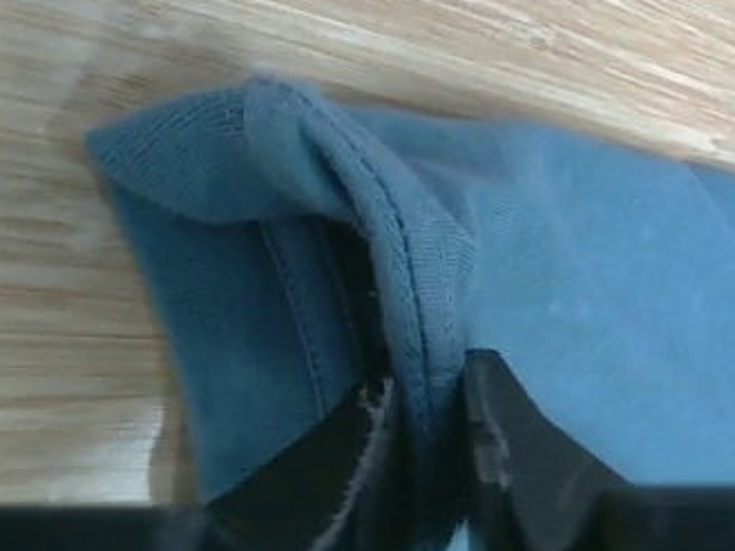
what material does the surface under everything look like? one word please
wood
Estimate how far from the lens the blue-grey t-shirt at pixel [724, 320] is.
22.8 centimetres.
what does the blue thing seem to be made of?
it looks like a soft knitted fabric.
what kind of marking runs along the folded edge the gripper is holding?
there's a line of stitching running along it.
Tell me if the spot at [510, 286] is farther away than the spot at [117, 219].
Yes.
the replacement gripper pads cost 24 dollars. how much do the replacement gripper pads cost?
they cost 24 dollars.
